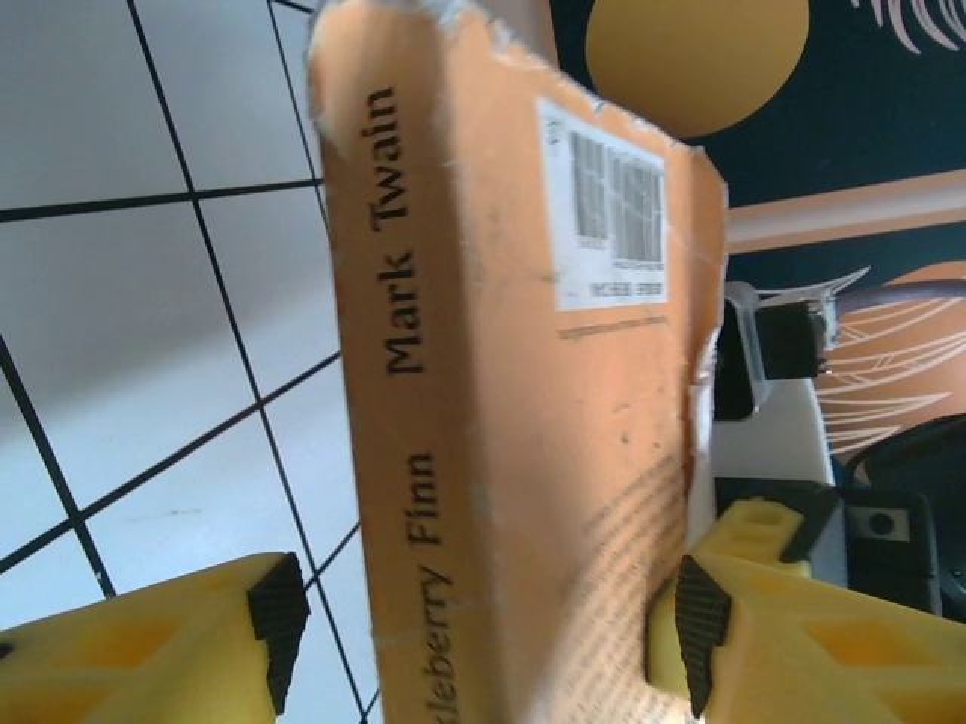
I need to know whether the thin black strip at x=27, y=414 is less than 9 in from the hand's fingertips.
Yes
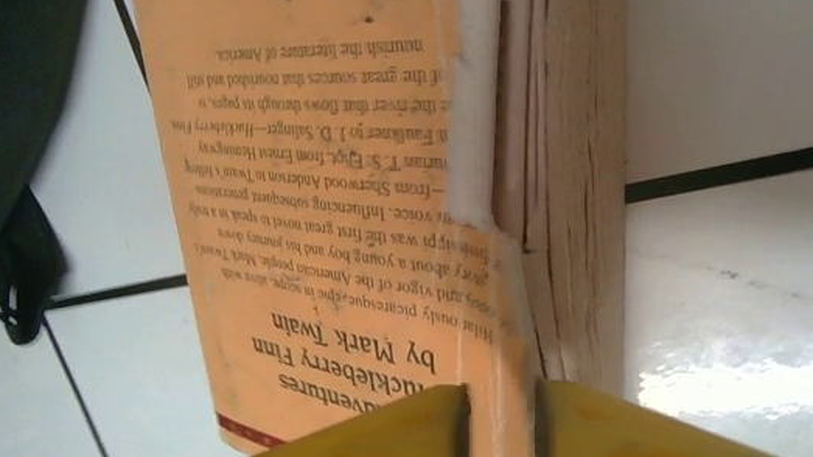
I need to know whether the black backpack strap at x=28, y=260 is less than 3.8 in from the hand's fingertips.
No
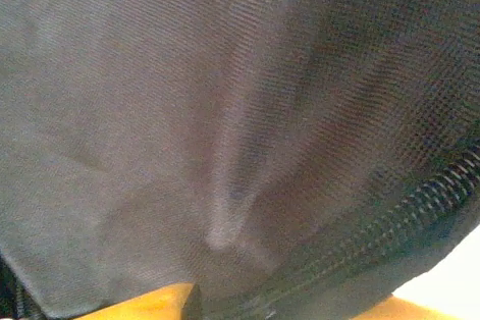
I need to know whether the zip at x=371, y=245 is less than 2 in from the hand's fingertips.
Yes
